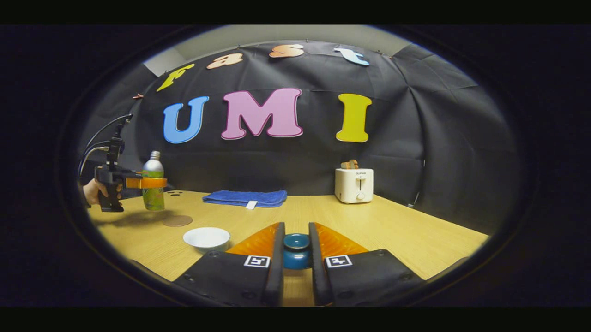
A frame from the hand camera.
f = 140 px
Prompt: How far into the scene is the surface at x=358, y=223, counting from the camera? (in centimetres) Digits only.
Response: 30.8

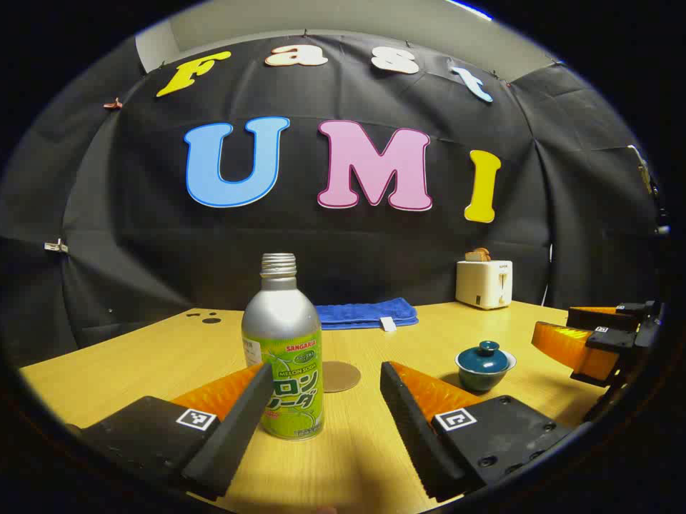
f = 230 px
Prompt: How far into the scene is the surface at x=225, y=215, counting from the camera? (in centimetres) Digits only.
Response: 54.8

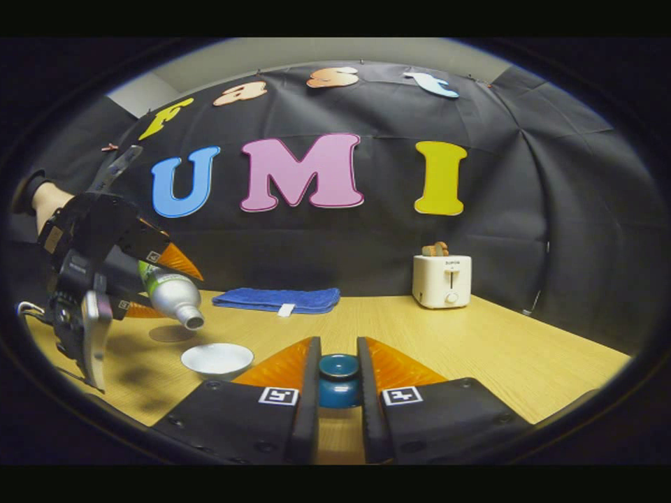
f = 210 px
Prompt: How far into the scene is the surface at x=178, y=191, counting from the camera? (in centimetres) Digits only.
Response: 56.4

